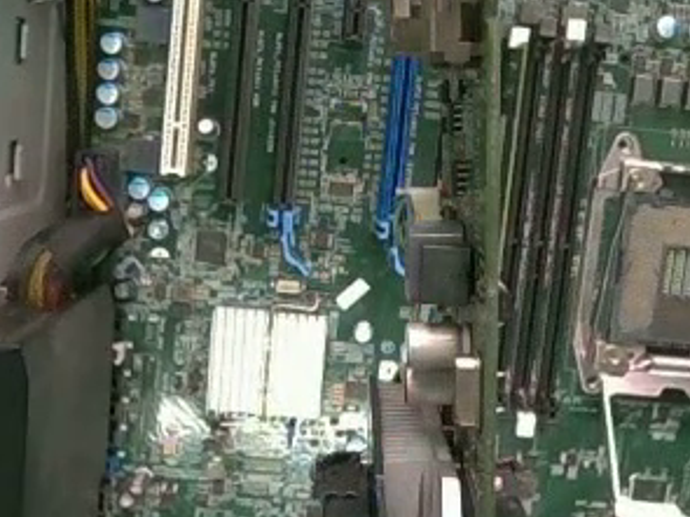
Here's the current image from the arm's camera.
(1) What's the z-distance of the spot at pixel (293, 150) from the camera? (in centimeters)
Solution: Maybe 34.7 cm.
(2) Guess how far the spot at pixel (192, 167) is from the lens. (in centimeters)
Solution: Roughly 34.5 cm from the viewpoint.
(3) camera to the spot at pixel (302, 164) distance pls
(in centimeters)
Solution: I'd say 35.0 cm.
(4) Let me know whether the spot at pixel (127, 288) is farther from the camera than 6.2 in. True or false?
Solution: True
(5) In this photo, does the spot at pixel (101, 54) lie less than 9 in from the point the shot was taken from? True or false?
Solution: False
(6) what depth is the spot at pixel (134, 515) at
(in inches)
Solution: It's about 14.6 in away.
